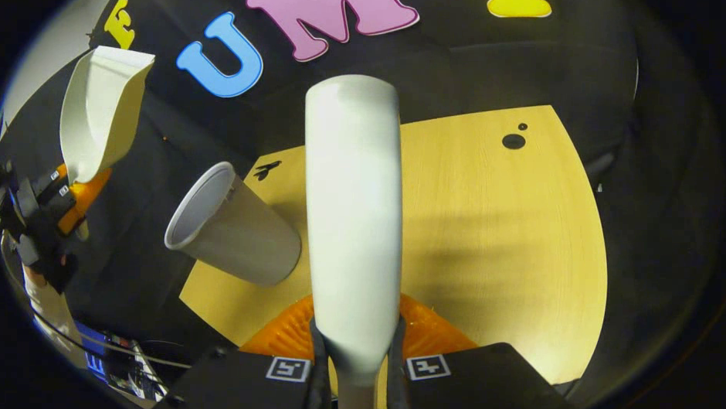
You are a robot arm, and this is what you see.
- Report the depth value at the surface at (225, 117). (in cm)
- 85.0 centimetres
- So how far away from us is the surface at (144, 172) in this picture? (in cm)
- 72.3 centimetres
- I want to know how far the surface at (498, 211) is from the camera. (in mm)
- 423 millimetres
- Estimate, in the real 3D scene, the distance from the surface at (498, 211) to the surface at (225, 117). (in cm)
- 102.5 centimetres
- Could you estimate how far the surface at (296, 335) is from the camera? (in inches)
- 3.4 inches
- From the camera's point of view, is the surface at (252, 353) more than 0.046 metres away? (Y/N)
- Y
